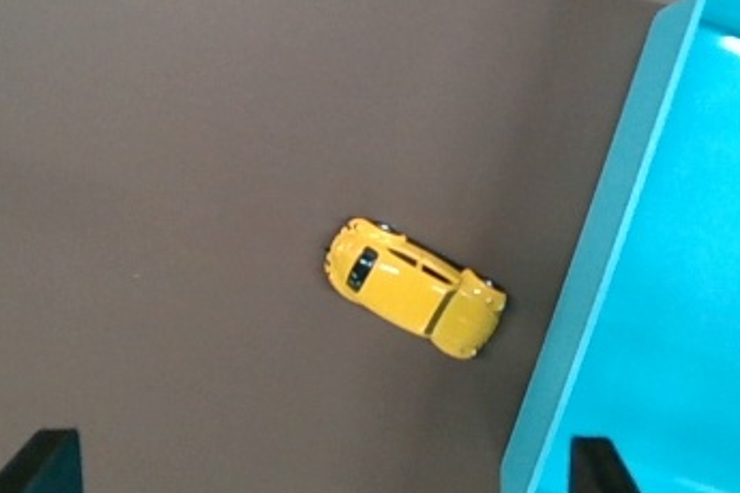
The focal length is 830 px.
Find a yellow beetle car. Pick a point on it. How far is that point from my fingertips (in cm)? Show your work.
Where the fingertips would meet: at (332, 453), depth ≈ 16.4 cm
Yellow beetle car: at (436, 299), depth ≈ 46.0 cm
Ahead = object depth − fingertip depth = 46.0 − 16.4 = 29.6 cm
Right of the fingertips ≈ 3.8 cm
Down from the fingertips ≈ 2.2 cm
Distance = √(ahead² + right² + down²) = √(29.6² + 3.8² + 2.2²) = 29.9 cm
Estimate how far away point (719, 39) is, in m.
0.469
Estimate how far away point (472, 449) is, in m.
0.505
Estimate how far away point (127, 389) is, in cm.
50.7
